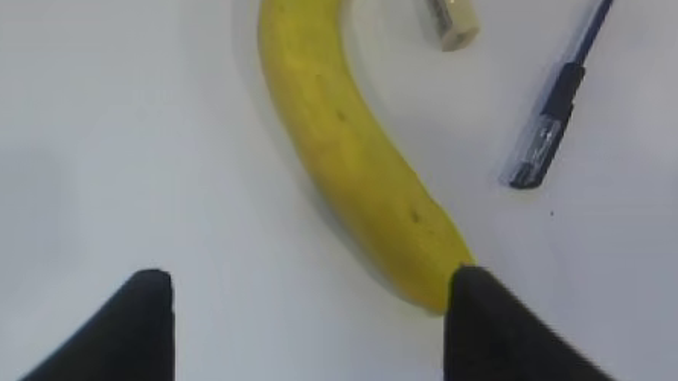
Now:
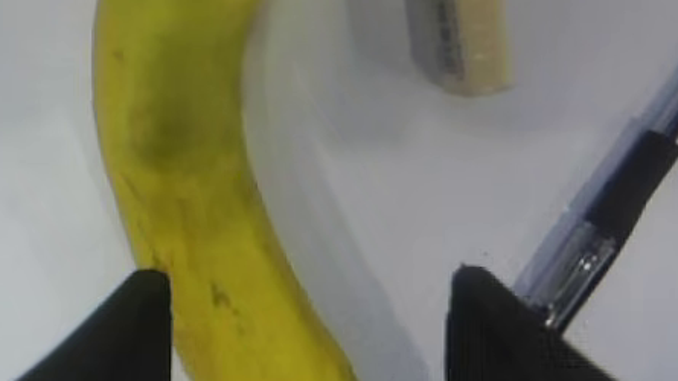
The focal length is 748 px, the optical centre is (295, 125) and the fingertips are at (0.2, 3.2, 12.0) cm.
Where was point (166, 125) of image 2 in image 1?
[306, 39]
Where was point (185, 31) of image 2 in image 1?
out of view
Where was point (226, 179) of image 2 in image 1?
[337, 65]
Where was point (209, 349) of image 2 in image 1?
[338, 146]
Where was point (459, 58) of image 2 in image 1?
[448, 18]
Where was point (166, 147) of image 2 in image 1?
[307, 49]
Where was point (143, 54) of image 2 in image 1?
[293, 7]
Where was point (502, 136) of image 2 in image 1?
[481, 73]
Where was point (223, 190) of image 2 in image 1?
[337, 68]
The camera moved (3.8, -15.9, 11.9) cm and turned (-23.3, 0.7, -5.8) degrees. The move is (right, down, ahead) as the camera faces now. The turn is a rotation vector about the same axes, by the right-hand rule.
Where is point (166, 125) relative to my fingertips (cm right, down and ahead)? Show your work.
In image 1: (306, 39)
Lens distortion: small
Corrected for the turn = (306, 39) rotated by (23.3, -0.7, 5.8) degrees = (325, -302)
Parallax in y = -302 - 125 = -427 px
Pixels from centre = -302 - 125 = -427 px
Depth = (focal length · move down - pixels from centre · move ahead) / parallax = (748 · (-15.9) - (-427) · 11.9) / (-427) = (-11893.2 - (-5081.3)) / (-427) = -6811.9 / (-427) = 16.0 cm
Right of the camera = (x - centre x) · depth / focal length = (166 - 295) · 16.0 / 748 = -2.8 cm
Down from the camera = (y - centre y) · depth / focal length = (125 - 125) · 16.0 / 748 = 0.0 cm
Offset = (right, down, depth) - fingertips = (-2.8, 0.0, 16.0) - (0.2, 3.2, 12.0) = (-3.0, -3.2, 4.0) cm
Between the fingers? no
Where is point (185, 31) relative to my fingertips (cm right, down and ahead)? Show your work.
In image 1: out of view, so can't triangulate
Estimated depth ≈ 15.8 cm
Right of the camera = (x - centre x) · depth / focal length = (185 - 295) · 15.8 / 748 = -2.3 cm
Down from the camera = (y - centre y) · depth / focal length = (31 - 125) · 15.8 / 748 = -2.0 cm
Offset = (right, down, depth) - fingertips = (-2.3, -2.0, 15.8) - (0.2, 3.2, 12.0) = (-2.5, -5.2, 3.8) cm
Between the fingers? no
